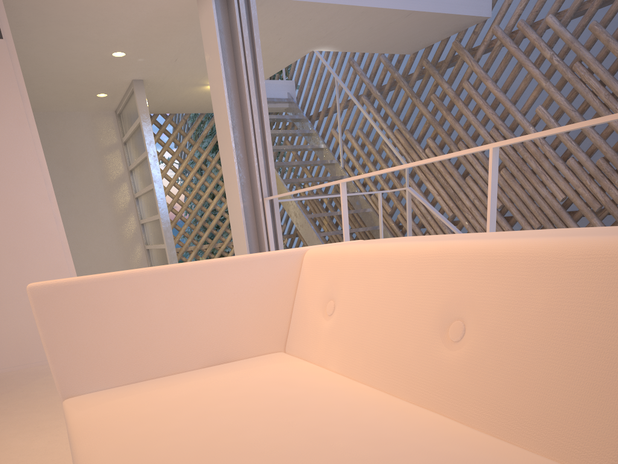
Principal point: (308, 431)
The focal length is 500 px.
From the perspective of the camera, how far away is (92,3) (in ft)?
5.73

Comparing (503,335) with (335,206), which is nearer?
(503,335)

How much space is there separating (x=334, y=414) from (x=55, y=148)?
356 centimetres

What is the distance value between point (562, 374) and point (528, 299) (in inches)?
2.8

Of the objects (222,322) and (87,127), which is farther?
(87,127)

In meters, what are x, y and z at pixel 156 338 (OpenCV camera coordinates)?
(-0.21, -0.13, 0.69)

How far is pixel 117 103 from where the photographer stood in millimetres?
3023

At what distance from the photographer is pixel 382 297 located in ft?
1.86

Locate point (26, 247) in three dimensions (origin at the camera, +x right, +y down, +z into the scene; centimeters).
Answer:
(-97, -63, 170)

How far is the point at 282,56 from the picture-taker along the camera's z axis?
2.51m

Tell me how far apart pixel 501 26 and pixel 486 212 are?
256 cm

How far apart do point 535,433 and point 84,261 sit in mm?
3622

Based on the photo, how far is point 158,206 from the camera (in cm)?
284

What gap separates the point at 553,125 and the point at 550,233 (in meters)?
2.25

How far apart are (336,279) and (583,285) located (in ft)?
1.15

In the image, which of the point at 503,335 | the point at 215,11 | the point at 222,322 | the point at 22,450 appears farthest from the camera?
the point at 215,11

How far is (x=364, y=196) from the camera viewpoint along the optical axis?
10.6 ft

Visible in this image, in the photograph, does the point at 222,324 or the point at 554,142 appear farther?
the point at 554,142

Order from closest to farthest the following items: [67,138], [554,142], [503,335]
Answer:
[503,335], [554,142], [67,138]

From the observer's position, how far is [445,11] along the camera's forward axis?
218 cm

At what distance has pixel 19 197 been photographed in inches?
64.8

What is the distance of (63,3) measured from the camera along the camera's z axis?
1.72 meters

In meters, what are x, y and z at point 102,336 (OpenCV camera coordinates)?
(-0.27, -0.13, 0.66)
